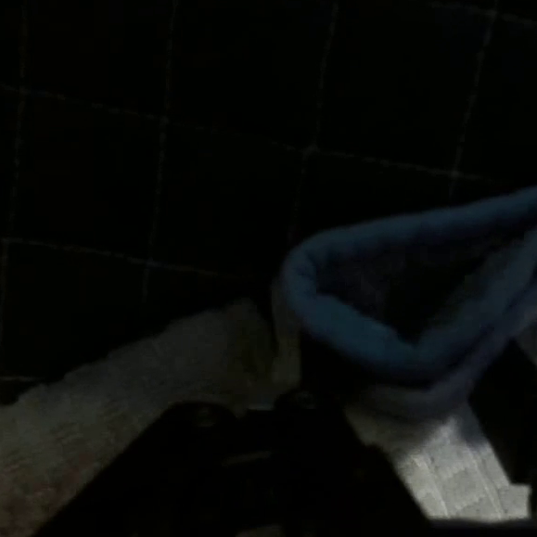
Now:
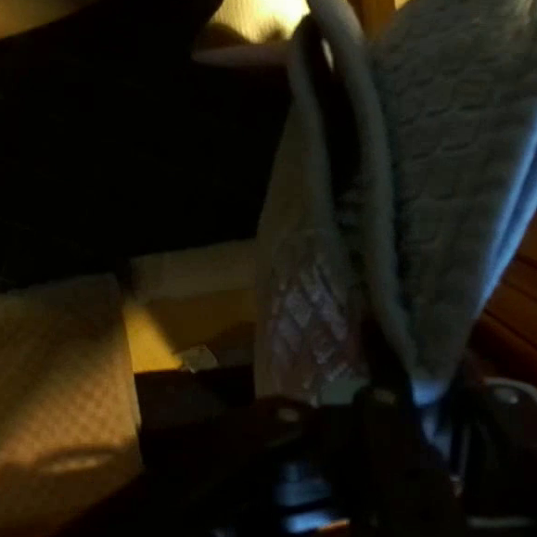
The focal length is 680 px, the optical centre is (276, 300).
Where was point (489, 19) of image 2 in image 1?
moved
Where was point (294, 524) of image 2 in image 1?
on the gripper
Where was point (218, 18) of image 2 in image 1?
out of view
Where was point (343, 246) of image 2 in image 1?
moved
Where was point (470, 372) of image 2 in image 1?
on the gripper
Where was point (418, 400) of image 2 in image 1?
on the gripper
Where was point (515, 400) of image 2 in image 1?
on the gripper
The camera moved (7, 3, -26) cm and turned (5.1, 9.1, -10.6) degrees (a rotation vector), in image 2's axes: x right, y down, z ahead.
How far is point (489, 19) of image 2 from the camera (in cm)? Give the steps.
Match in image 1: it moved, so can't triangulate
Depth by eye ≈ 14.5 cm
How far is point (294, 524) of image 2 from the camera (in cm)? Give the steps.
Match in image 1: it moves with the camera, so can't triangulate
Depth by eye ≈ 12.3 cm
